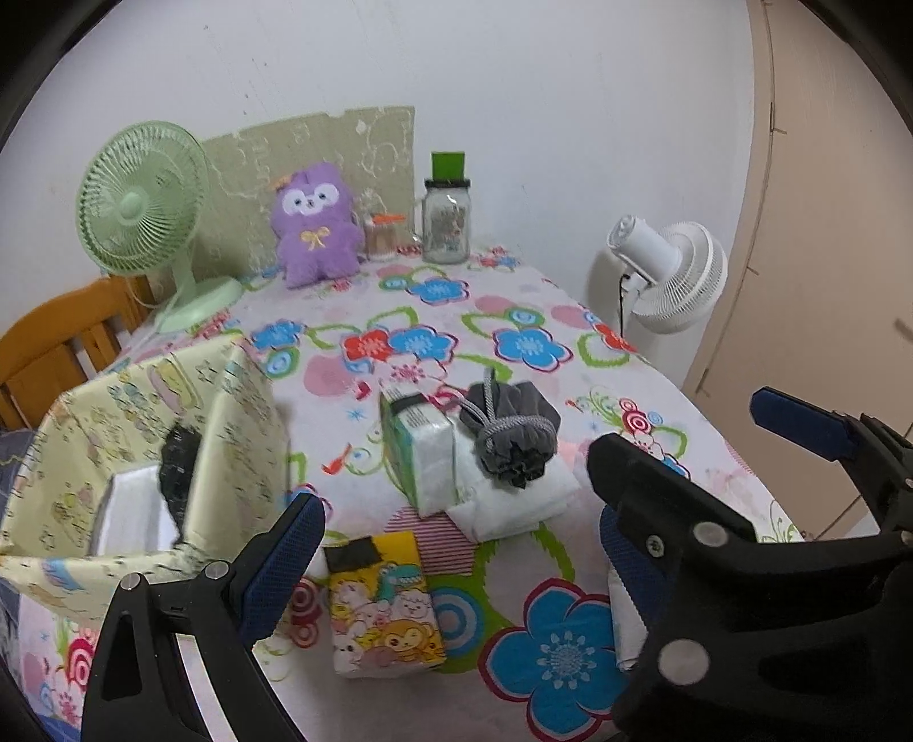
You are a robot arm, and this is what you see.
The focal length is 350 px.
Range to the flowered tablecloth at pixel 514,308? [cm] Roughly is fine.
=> 43 centimeters
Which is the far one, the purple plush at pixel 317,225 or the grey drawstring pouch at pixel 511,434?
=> the purple plush
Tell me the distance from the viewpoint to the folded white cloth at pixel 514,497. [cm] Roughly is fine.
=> 19 centimeters
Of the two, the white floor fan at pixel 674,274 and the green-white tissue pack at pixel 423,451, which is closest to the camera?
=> the green-white tissue pack
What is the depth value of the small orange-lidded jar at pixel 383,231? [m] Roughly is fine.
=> 0.53 meters
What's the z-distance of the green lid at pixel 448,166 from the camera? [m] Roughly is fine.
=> 0.45 meters
